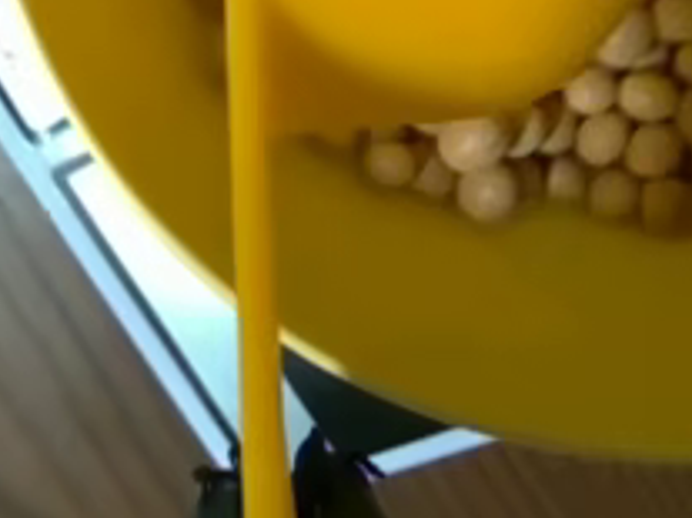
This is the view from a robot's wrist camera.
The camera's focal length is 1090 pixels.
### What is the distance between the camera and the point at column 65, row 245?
0.199 metres

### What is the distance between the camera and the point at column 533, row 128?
0.141 metres

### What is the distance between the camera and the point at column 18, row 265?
0.202 metres

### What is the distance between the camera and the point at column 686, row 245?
0.140 metres

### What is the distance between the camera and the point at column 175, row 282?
0.181 metres

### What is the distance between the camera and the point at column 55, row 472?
0.221 metres

